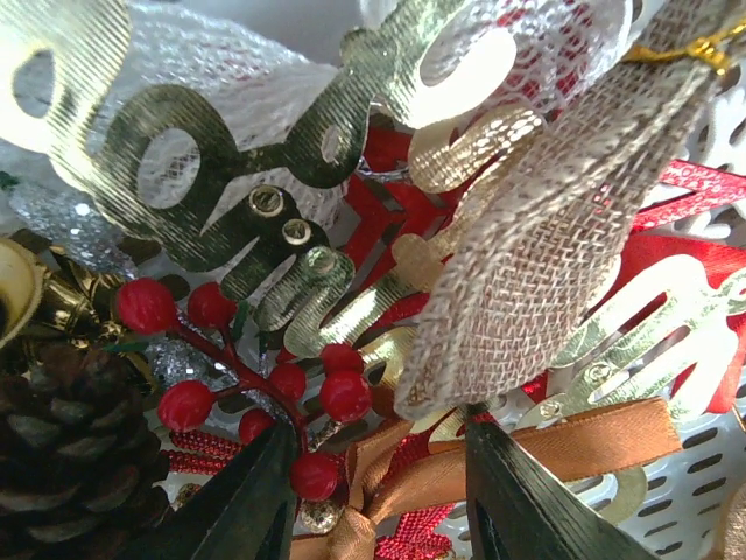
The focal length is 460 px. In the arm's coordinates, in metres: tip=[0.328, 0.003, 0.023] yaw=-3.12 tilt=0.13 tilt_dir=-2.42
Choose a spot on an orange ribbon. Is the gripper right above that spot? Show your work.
Orange ribbon: at (620, 436)
Where the gripper would land: (380, 450)
Offset right in the picture ≈ 0.048 m
Offset up in the picture ≈ 0.004 m
Picture right, in the arm's axes = (cos(yaw), sin(yaw)) = (cos(-3.12), sin(-3.12)) = (-1.000, -0.022)
Picture up, in the arm's axes = (-sin(yaw), cos(yaw)) = (0.022, -1.000)
Move = offset right * picture right + offset up * picture up = 0.048 * (-1.000, -0.022) + 0.004 * (0.022, -1.000) = (-0.048, -0.005) m
Target = tip + move = (0.328, 0.003) + (-0.048, -0.005) = (0.280, -0.002) m
Distance to move = sqrt((-0.048)^2 + (-0.005)^2) = 0.048 m
Lined up (within 0.02 m)? 0.048 >= 0.02, so no
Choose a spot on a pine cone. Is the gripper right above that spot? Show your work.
Pine cone: at (82, 457)
Where the gripper would land: (380, 450)
Offset right in the picture ≈ -0.048 m
Offset up in the picture ≈ 0.016 m
Picture right, in the arm's axes = (cos(yaw), sin(yaw)) = (cos(-3.12), sin(-3.12)) = (-1.000, -0.022)
Picture up, in the arm's axes = (-sin(yaw), cos(yaw)) = (0.022, -1.000)
Move = offset right * picture right + offset up * picture up = -0.048 * (-1.000, -0.022) + 0.016 * (0.022, -1.000) = (0.048, -0.015) m
Target = tip + move = (0.328, 0.003) + (0.048, -0.015) = (0.376, -0.012) m
Distance to move = sqrt(0.048^2 + (-0.015)^2) = 0.050 m
Lined up (within 0.02 m)? 0.050 >= 0.02, so no
